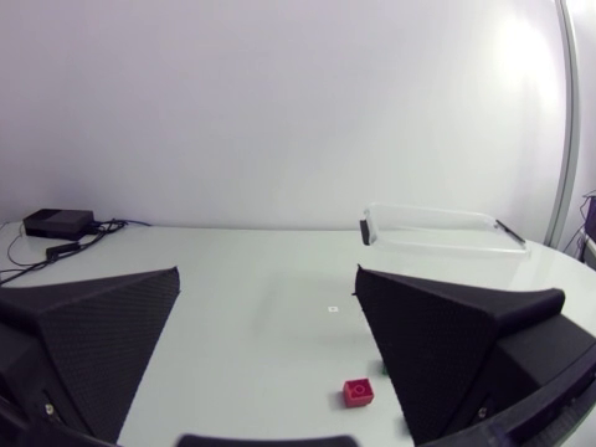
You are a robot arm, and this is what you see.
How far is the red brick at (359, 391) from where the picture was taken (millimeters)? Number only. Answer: 310
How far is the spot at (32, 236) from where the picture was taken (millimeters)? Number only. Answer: 587
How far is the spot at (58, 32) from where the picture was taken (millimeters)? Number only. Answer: 494
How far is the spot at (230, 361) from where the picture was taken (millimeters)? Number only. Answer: 362
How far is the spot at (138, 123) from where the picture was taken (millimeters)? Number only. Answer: 673
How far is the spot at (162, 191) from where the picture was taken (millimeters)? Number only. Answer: 760
